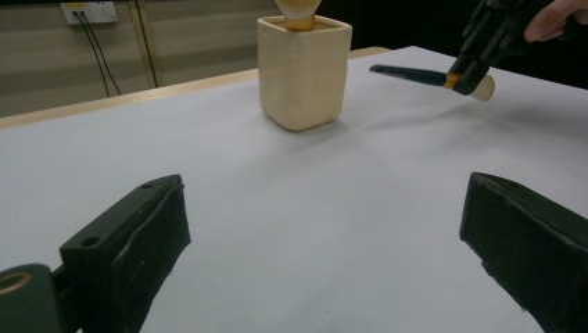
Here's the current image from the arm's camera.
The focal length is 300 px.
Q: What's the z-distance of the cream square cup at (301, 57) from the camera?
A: roughly 11.4in
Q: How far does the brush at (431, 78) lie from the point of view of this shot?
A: roughly 14.0in
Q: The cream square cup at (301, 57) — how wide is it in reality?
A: roughly 3.7in
